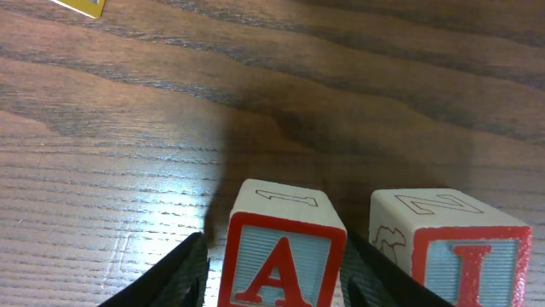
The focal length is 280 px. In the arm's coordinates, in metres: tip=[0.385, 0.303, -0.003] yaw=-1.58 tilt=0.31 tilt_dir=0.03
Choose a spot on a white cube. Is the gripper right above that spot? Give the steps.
White cube: at (286, 233)
Where the gripper would land: (269, 253)
Error right in the picture ~ 0.005 m
Error up in the picture ~ 0.017 m
Picture right, in the arm's axes = (cos(yaw), sin(yaw)) = (cos(-1.58), sin(-1.58)) = (-0.009, -1.000)
Picture up, in the arm's axes = (-sin(yaw), cos(yaw)) = (1.000, -0.009)
Move = error right * picture right + error up * picture up = 0.005 * (-0.009, -1.000) + 0.017 * (1.000, -0.009) = (0.017, -0.005) m
Goal = tip + move = (0.385, 0.303) + (0.017, -0.005) = (0.402, 0.298) m
Distance to move = sqrt(0.017**2 + (-0.005)**2) = 0.018 m
Lined up (within 0.02 m)? 0.018 < 0.02, so yes
